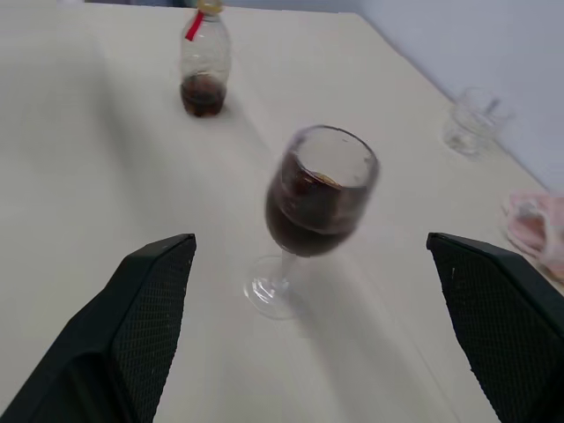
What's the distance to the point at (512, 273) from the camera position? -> 70 millimeters
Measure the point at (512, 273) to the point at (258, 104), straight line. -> 492 millimeters
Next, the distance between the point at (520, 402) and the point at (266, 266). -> 292 millimeters
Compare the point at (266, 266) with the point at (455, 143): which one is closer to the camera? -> the point at (266, 266)
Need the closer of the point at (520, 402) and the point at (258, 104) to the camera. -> the point at (520, 402)
